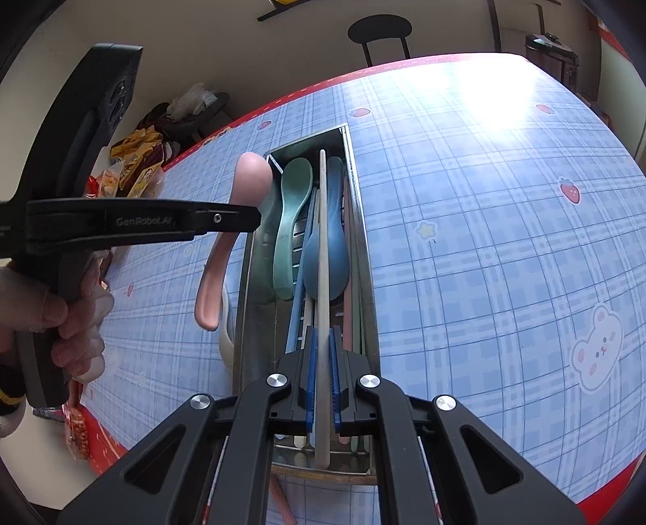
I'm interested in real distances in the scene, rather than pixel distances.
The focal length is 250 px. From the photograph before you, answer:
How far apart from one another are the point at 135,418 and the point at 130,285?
0.234m

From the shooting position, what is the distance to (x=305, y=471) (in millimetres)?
103

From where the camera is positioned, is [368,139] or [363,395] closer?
[363,395]

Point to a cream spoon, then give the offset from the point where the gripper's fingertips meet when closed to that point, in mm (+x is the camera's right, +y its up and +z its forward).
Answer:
(226,343), offset (-74, -21, 44)

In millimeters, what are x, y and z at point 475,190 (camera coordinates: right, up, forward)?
(132, 66, 175)

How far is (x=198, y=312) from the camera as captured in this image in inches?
5.24

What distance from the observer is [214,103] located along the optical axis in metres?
0.790

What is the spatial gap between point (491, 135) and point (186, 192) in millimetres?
466

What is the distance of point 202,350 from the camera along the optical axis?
0.717ft

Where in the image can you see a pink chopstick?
(279, 497)

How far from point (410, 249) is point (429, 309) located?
4.9cm

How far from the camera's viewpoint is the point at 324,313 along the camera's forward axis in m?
0.131

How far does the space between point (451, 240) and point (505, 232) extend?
0.047 meters

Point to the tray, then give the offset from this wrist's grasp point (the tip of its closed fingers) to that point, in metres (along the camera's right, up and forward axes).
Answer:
[259,291], offset (-0.049, 0.019, 0.058)

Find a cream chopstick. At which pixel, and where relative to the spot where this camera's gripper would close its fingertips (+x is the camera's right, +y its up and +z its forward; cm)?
[322, 242], offset (0.0, 5.3, 3.1)

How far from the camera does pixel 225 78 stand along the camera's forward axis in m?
0.852

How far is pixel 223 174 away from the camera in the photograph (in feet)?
1.144

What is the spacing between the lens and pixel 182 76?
784 mm

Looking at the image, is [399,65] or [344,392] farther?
[399,65]

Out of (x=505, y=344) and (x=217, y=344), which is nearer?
(x=505, y=344)

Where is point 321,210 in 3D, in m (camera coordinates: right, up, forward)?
(0.000, 0.041, 0.172)
